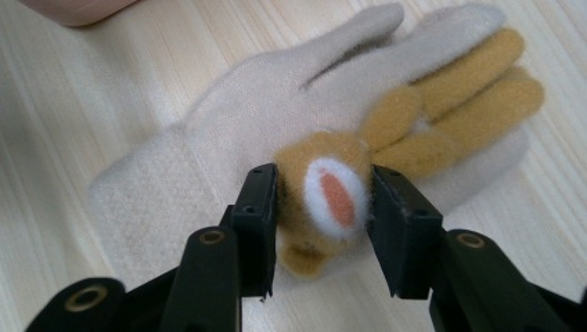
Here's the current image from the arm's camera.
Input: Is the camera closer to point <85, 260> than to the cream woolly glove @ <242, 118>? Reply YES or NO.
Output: NO.
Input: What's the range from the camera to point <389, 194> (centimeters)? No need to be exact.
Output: ~8 cm.
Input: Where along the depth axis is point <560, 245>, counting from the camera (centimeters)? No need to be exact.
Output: ~14 cm.
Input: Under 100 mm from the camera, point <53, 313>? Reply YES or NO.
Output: YES.
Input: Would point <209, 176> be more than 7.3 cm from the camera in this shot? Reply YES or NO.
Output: YES.
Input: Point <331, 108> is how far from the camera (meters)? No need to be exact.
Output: ~0.10 m.
